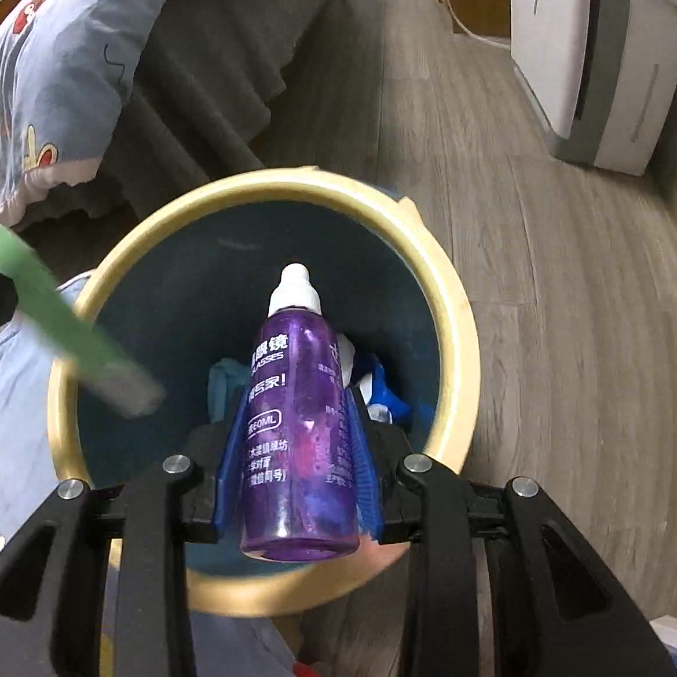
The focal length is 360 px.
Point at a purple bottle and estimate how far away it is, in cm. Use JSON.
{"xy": [296, 496], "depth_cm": 7.9}
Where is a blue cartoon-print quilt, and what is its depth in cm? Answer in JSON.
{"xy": [26, 119], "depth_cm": 20.0}
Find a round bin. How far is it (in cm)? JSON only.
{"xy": [184, 289], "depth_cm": 27.6}
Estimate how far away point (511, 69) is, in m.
0.630
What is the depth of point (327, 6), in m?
1.110
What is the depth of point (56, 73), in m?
0.178
